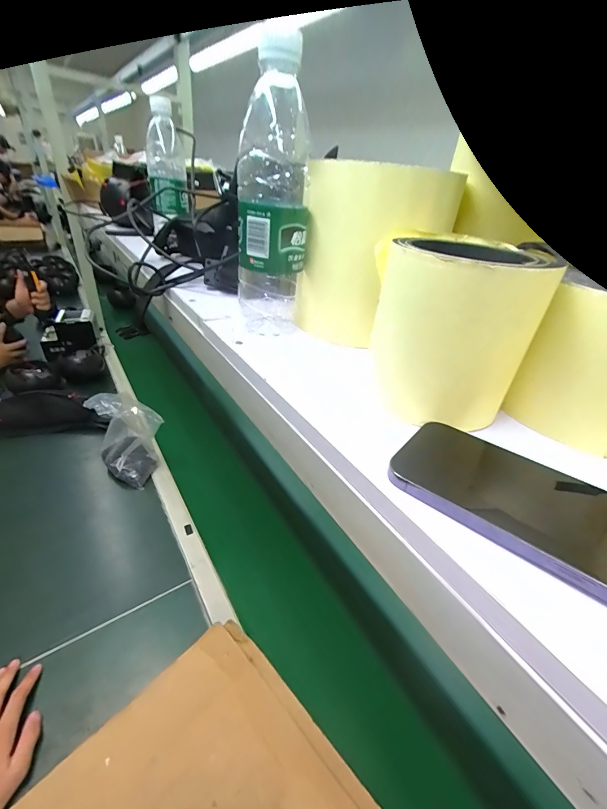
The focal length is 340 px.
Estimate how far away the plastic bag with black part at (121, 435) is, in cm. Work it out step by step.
Edges: (124, 394), (124, 484)
Actual size ≈ 21.6 cm
Size in pixels = 484 - 394 = 90 px
Depth = focal length * actual size / size in pixels = 340 * 21.6 / 90 = 81.6 cm
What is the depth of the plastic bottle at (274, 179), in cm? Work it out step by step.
Edges: (274, 26), (272, 332)
Actual size ≈ 28.3 cm
Size in pixels = sqrt((274 - 272)^2 + (332 - 26)^2) = 306 px
Depth = focal length * actual size / size in pixels = 340 * 28.3 / 306 = 31.4 cm
